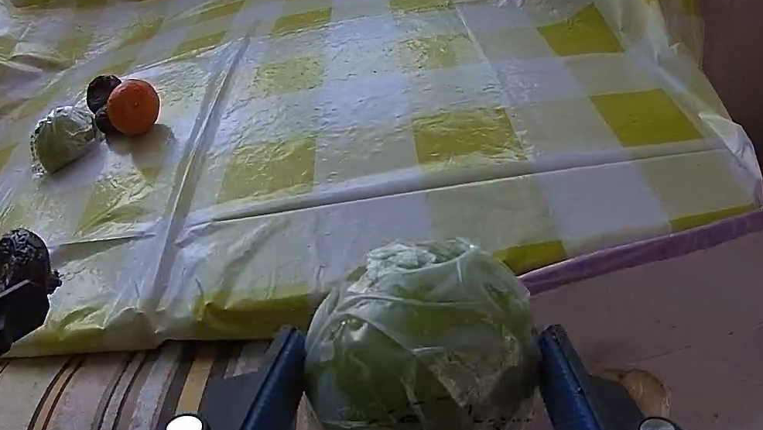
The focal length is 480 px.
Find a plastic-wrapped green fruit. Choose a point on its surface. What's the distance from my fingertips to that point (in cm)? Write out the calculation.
Where the fingertips would meet: pixel (426, 349), depth ≈ 12.9 cm
Plastic-wrapped green fruit: pixel (420, 349), depth ≈ 9.6 cm
Ahead = object depth − fingertip depth = 9.6 − 12.9 = -3.3 cm
Right of the fingertips ≈ -0.2 cm
Down from the fingertips ≈ -1.0 cm
Distance = √(ahead² + right² + down²) = √((-3.3)² + (-0.2)² + (-1.0)²) = 3.5 cm
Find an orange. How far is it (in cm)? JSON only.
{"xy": [132, 108], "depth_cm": 29.3}
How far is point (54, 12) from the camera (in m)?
0.50
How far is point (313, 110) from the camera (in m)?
0.30
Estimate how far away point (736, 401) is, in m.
0.24
